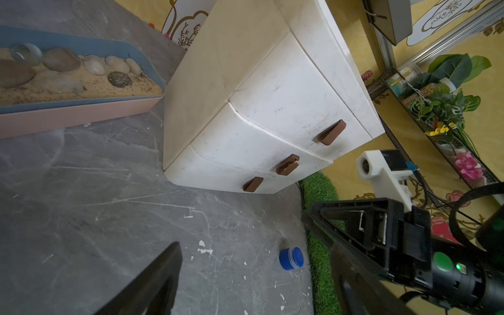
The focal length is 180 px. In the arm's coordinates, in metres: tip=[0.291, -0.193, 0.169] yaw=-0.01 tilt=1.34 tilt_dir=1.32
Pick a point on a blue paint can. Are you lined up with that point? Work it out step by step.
Blue paint can: pixel (291, 255)
Where the gripper would land if it went straight down: (139, 291)
Offset right in the image: about 0.227 m
Offset up in the image: about 0.068 m
Image right, in the arm's axes = (cos(yaw), sin(yaw)) = (cos(-0.01), sin(-0.01)) = (1.000, -0.010)
Image up, in the arm's axes = (-sin(yaw), cos(yaw)) = (0.010, 1.000)
Move = offset right * image right + offset up * image up = 0.227 * (1.000, -0.010) + 0.068 * (0.010, 1.000) = (0.228, 0.066) m
Target = tip + move = (0.291, -0.193) + (0.228, 0.066) = (0.519, -0.127) m
Length of the move = sqrt(0.228^2 + 0.066^2) = 0.237 m
Lined up (within 0.02 m)? 0.237 >= 0.02, so no
